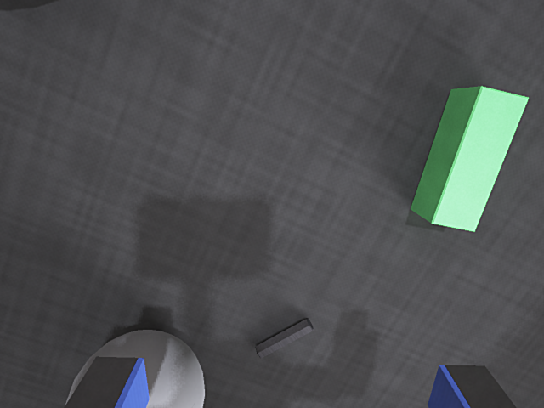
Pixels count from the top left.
Operator: Can you tell how far the ball at (162, 367) is from the camera? Roughly is fine. Tell me briefly.
Robot: 154 millimeters from the camera.
Operator: Check if the spot at pixel (280, 232) is closer to camera than the block at (467, 155).
Robot: No.
Operator: Work out whether the spot at pixel (116, 83) or the spot at pixel (95, 293) is the more distant one. Tell me briefly.
Robot: The spot at pixel (95, 293) is further.
